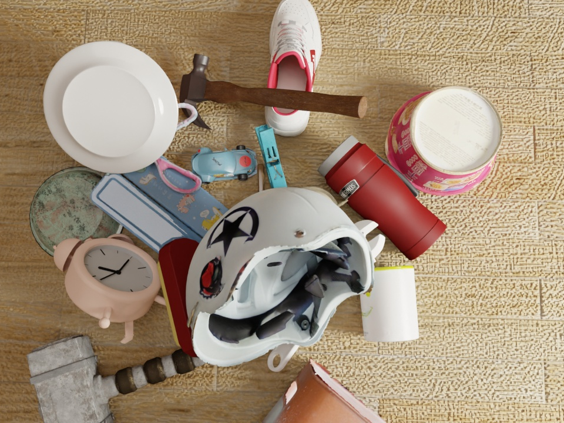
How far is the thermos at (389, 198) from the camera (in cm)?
83.2
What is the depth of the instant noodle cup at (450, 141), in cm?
83.9
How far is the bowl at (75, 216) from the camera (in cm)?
85.8
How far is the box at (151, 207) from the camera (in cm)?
83.8
